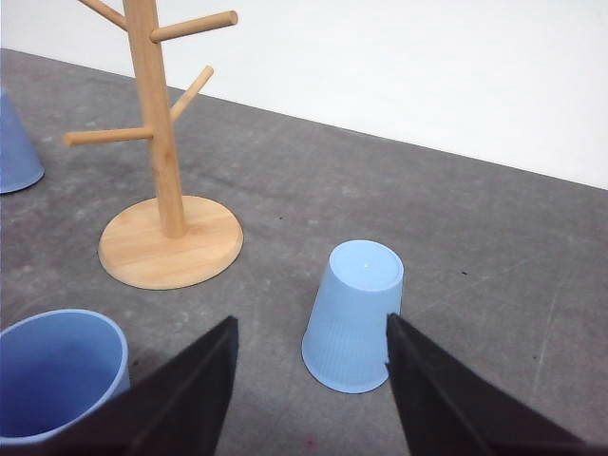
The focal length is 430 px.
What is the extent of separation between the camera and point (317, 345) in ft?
1.159

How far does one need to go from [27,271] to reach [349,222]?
1.154 feet

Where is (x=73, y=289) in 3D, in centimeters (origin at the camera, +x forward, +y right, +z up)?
(41.6, -23.0, -6.0)

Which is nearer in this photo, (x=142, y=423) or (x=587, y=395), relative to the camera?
(x=142, y=423)

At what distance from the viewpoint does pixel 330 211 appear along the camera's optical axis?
0.555 m

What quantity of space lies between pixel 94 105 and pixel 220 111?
8.27 inches

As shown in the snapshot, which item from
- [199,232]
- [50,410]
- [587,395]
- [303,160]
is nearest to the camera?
[50,410]

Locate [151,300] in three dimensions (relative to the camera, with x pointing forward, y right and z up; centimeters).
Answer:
(41.4, -15.4, -7.1)

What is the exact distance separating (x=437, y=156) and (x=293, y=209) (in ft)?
0.943

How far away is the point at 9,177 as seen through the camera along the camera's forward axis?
52.1 cm

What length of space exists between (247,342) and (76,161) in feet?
1.277

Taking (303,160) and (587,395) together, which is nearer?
(587,395)

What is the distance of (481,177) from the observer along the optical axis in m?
0.658

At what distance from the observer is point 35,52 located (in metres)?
0.902

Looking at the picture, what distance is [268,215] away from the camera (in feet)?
1.764

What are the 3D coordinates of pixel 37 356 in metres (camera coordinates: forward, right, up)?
(0.270, -0.172, -0.081)

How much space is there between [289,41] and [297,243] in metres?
0.384

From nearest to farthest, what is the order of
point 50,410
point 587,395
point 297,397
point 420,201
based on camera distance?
1. point 50,410
2. point 297,397
3. point 587,395
4. point 420,201

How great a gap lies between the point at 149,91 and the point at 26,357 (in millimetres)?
214

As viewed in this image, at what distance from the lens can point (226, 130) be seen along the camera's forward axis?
0.705 meters

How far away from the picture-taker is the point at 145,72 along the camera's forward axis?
343 millimetres

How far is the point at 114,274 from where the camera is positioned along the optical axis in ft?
1.404
